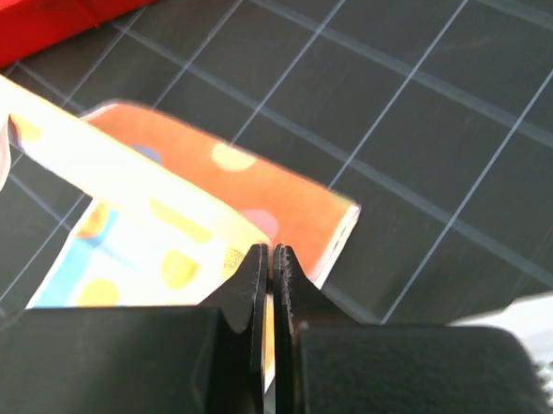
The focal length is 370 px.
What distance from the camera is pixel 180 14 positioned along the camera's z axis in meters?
0.432

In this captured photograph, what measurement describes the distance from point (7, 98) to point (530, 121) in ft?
1.283

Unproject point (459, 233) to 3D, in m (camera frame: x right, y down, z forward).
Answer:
(0.155, 0.023, 0.309)

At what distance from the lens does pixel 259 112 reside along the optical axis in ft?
1.236

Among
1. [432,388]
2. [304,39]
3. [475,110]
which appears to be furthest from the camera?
[304,39]

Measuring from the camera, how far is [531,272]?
11.43 inches

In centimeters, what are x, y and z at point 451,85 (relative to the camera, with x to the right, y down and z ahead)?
(16.5, -11.5, 34.5)

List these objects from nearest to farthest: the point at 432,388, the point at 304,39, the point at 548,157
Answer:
the point at 432,388 → the point at 548,157 → the point at 304,39

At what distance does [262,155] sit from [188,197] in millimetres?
212

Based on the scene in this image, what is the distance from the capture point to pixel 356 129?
1.154 ft

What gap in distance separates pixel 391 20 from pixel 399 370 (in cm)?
41.7

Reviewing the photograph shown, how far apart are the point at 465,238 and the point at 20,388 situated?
33.1 cm

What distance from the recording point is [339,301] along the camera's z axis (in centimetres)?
31.3

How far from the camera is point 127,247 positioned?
1.173 feet

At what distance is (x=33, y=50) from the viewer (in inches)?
17.72

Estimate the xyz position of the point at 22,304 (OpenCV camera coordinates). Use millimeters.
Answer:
(-260, 100, 371)

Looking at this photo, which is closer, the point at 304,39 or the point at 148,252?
the point at 148,252

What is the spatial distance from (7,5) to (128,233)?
27.4cm

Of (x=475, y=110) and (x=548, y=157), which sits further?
(x=475, y=110)

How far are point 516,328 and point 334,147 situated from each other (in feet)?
0.698

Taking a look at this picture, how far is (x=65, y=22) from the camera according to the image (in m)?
0.429

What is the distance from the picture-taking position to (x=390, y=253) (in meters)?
0.315
